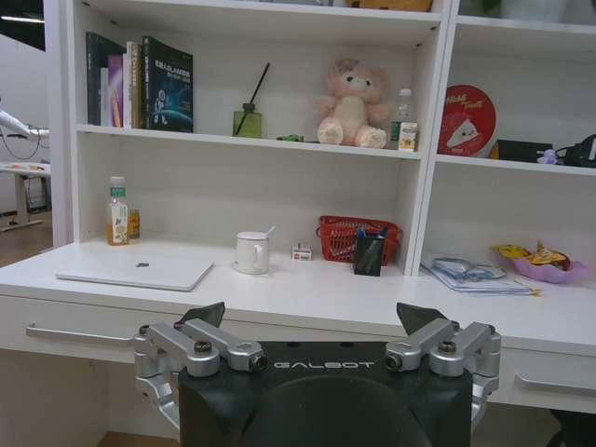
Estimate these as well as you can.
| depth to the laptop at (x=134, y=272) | 0.847 m |
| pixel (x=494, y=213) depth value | 1.227 m |
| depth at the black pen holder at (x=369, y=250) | 0.994 m |
